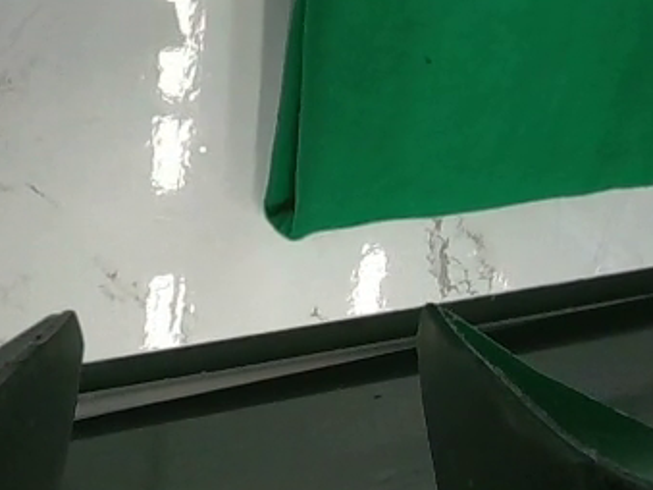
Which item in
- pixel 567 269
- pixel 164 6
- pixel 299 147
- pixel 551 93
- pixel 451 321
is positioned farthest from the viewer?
pixel 567 269

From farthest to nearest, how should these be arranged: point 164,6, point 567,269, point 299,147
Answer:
point 567,269, point 299,147, point 164,6

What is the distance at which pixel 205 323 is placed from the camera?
24.8cm

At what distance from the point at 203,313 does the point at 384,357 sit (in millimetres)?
85

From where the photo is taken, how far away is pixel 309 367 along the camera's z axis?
282mm

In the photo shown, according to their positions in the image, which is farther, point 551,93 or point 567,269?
point 567,269

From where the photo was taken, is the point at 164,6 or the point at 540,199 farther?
the point at 540,199

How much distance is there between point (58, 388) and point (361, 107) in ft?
0.386

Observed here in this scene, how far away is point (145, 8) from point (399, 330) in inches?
6.33

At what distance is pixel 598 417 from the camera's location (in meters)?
0.095

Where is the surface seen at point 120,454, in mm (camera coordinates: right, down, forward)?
(-72, 73, 260)

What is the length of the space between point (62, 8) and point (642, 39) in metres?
0.179

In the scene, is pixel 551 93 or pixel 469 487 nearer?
pixel 469 487

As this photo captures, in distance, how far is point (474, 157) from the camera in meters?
0.245

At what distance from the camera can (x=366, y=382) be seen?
299 millimetres

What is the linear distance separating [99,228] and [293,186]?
0.058 m

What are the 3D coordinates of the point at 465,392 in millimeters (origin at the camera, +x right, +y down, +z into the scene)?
(21, 23, 118)

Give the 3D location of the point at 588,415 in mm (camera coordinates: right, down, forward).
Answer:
(32, 21, 96)

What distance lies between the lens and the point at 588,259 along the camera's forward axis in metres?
0.319

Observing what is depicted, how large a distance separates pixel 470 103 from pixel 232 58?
76mm

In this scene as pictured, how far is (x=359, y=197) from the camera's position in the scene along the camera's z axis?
8.99 inches

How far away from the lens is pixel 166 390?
0.844 ft

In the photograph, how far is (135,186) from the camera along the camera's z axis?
208 millimetres
